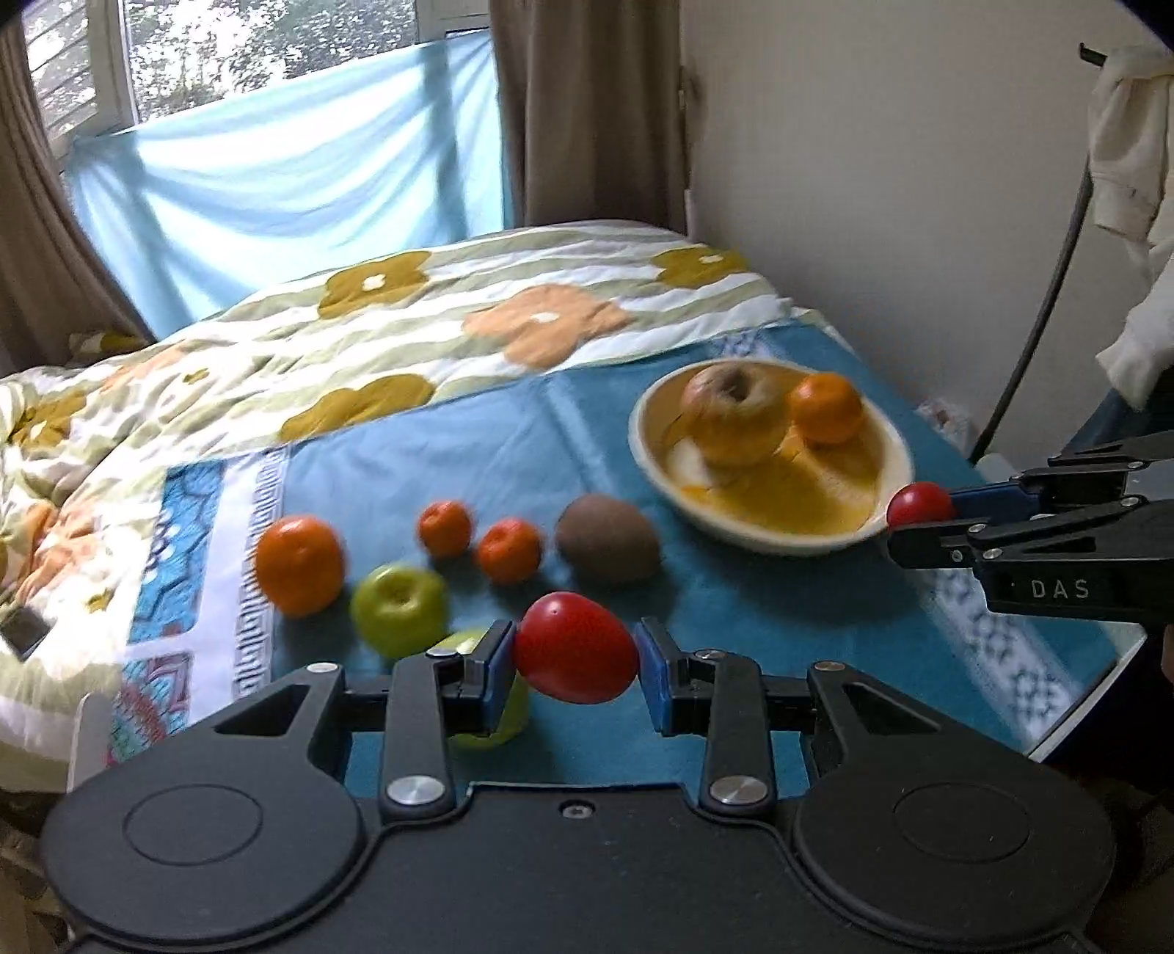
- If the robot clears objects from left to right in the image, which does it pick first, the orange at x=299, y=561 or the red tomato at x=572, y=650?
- The orange.
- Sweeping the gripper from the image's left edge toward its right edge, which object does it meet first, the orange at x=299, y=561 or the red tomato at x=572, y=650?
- The orange.
